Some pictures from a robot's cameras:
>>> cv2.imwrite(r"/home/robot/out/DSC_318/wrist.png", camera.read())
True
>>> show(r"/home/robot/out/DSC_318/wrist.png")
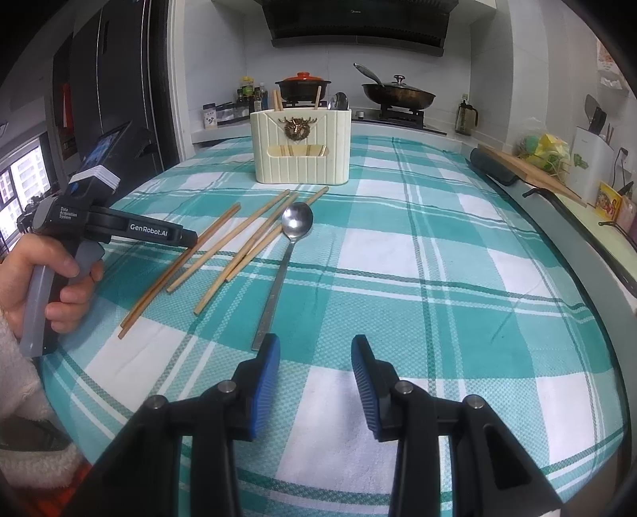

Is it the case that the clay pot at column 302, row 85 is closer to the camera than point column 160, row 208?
No
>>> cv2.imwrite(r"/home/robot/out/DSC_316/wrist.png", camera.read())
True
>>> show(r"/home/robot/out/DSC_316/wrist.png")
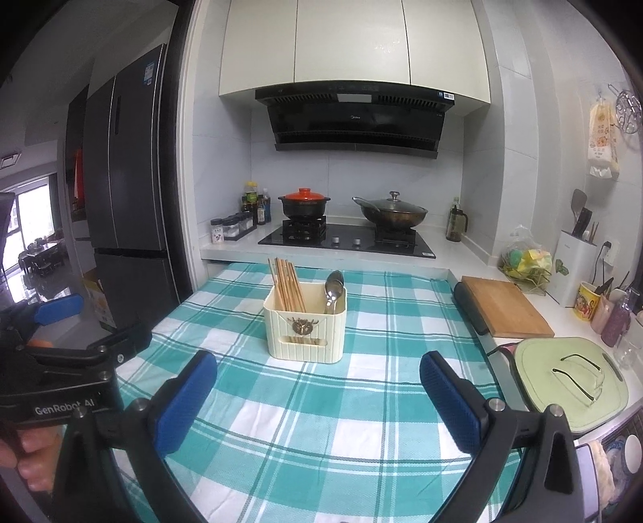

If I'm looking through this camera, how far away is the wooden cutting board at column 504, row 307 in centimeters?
52.4 cm
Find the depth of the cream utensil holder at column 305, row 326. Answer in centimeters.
45.5 cm
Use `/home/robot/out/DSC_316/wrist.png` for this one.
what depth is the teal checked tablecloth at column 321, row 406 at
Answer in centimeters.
39.4 cm
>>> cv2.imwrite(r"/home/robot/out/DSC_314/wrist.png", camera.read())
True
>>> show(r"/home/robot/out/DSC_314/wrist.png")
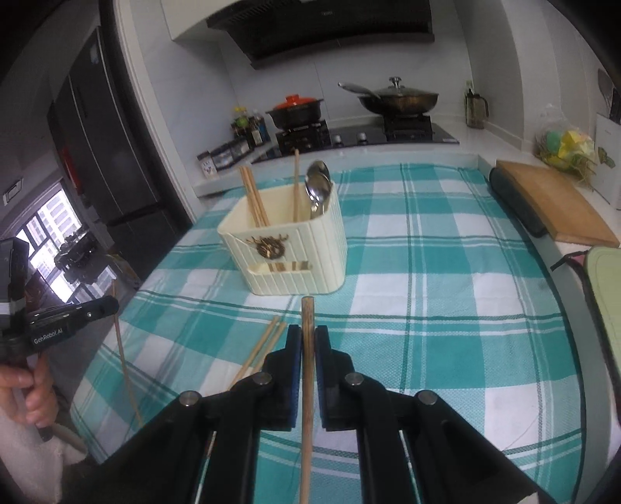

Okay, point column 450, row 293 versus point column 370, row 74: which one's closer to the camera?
Point column 450, row 293
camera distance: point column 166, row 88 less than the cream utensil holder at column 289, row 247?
No
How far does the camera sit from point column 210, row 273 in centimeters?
46.2 cm
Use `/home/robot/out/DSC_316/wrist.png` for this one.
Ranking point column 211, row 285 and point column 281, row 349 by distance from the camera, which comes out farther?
Point column 211, row 285
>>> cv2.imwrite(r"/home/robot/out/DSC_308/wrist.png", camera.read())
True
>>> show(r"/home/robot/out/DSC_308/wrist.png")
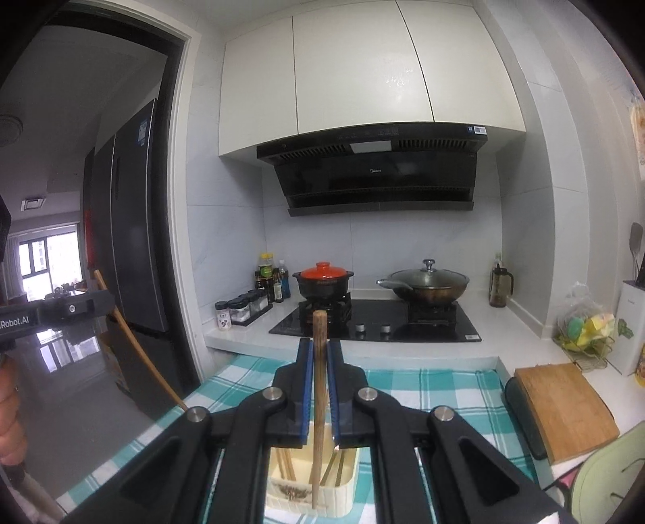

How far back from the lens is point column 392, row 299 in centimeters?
115.5 cm
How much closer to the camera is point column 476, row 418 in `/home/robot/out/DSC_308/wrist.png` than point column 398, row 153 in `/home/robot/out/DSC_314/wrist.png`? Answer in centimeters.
16.9 cm
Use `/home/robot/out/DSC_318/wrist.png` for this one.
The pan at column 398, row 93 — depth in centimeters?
70.3 cm
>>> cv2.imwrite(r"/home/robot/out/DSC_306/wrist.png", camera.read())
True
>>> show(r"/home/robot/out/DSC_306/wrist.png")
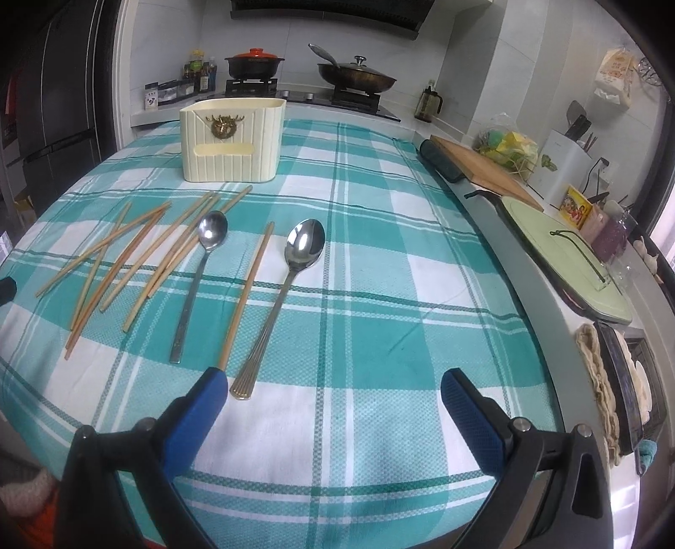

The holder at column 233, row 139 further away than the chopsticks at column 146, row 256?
Yes
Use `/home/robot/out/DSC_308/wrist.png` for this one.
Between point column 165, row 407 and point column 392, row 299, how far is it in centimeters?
136.7 cm
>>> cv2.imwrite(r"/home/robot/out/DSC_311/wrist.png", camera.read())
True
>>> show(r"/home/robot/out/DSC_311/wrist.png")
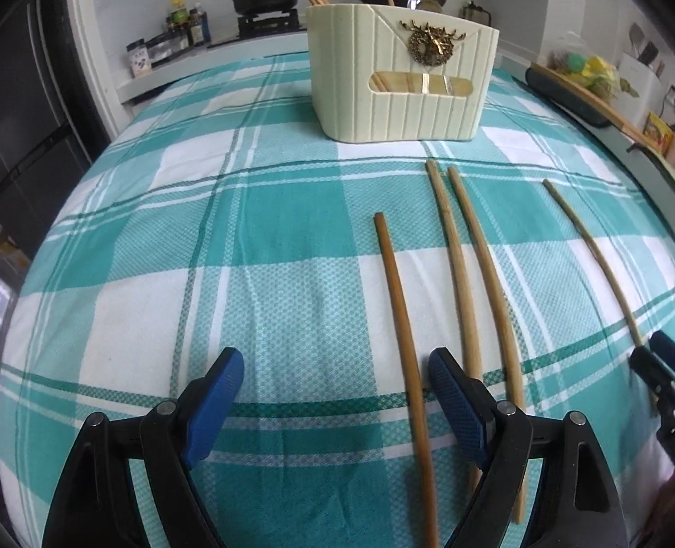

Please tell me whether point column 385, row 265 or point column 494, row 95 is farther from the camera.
Point column 494, row 95
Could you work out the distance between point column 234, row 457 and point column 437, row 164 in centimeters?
23.4 cm
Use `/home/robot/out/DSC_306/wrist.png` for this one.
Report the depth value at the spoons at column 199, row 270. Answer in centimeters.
23.5 cm
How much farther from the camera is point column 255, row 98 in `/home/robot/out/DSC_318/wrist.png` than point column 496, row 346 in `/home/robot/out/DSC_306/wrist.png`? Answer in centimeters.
79.8 cm
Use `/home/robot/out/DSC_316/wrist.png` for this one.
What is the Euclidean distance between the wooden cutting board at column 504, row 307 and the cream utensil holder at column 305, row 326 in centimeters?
53.3 cm
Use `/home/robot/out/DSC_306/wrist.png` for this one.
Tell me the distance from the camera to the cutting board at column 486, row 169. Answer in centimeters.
46.7 cm
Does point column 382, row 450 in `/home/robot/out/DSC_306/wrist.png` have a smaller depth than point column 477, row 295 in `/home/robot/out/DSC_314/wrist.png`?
Yes
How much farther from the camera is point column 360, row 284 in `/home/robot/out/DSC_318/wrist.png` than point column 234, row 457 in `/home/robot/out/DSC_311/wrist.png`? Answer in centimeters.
11.2 cm
